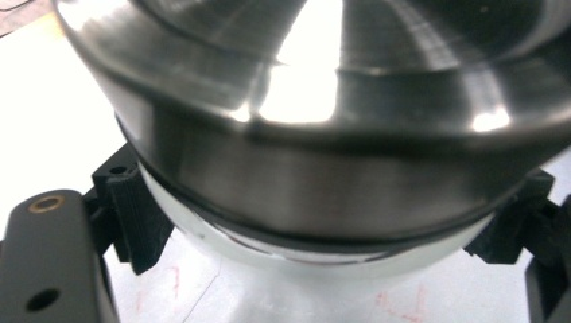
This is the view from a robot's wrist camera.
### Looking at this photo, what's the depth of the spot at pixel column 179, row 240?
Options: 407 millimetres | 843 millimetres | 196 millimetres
196 millimetres

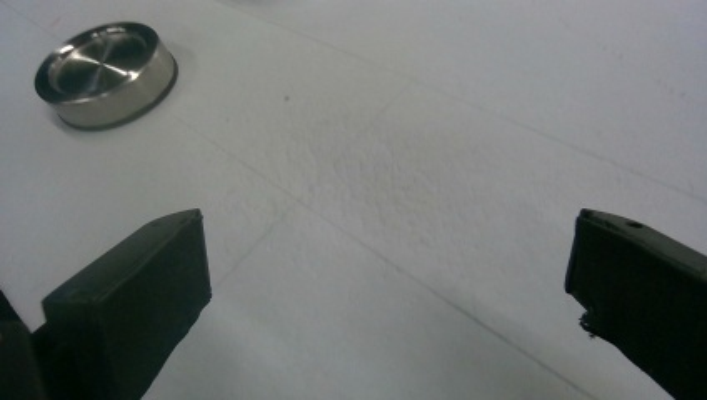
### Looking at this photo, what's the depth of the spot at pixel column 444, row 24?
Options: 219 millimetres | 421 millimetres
219 millimetres

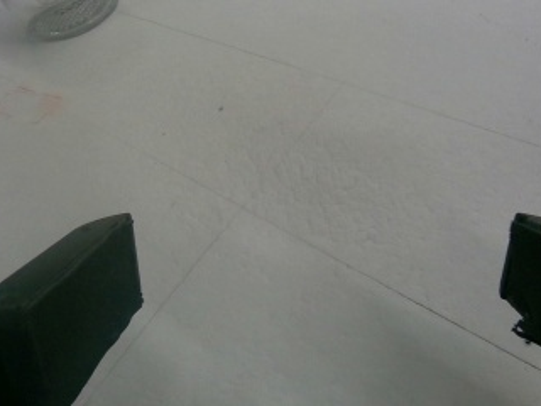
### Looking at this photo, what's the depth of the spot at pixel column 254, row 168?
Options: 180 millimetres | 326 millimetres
180 millimetres

